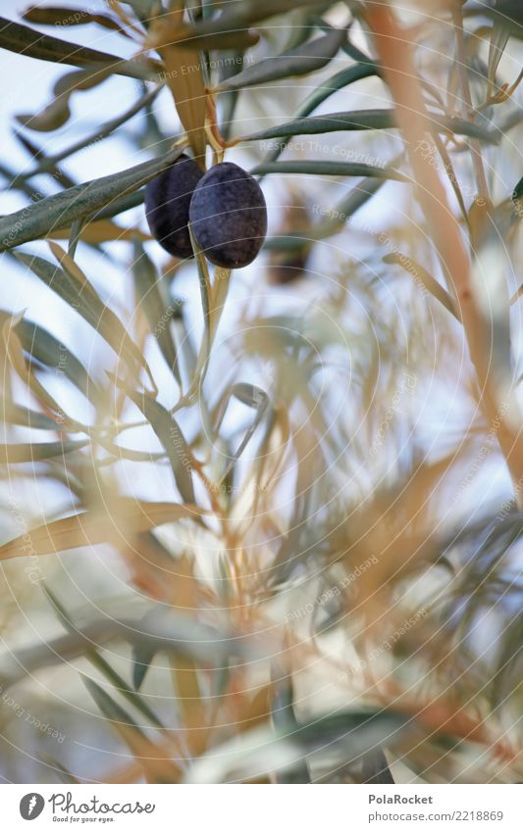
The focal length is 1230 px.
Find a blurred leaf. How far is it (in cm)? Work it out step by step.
Location: (368, 124)
Endpoints: (242, 136), (496, 130)
Apparent span = sqrt((496 - 242)^2 + (136 - 130)^2) = 254 px
Real span: about 4.9 cm
Distance from the camera = focal length * real span / apparent span = 1230 * 4.9 / 254 = 23.7 cm
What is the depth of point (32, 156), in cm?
27.9
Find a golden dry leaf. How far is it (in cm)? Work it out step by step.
Location: (183, 78)
Endpoints: (163, 16), (204, 153)
Apparent span = sqrt((204 - 163)^2 + (153 - 16)^2) = 143 px
Real span: about 2.7 cm
Distance from the camera = focal length * real span / apparent span = 1230 * 2.7 / 143 = 23.2 cm
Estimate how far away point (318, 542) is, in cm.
27.4
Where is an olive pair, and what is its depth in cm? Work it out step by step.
Location: (207, 212)
Endpoints: (145, 188), (265, 233)
Apparent span = sqrt((265 - 145)^2 + (233 - 188)^2) = 128 px
Real span: about 2.3 cm
Distance from the camera = focal length * real span / apparent span = 1230 * 2.3 / 128 = 22.1 cm
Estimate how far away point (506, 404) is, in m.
0.257
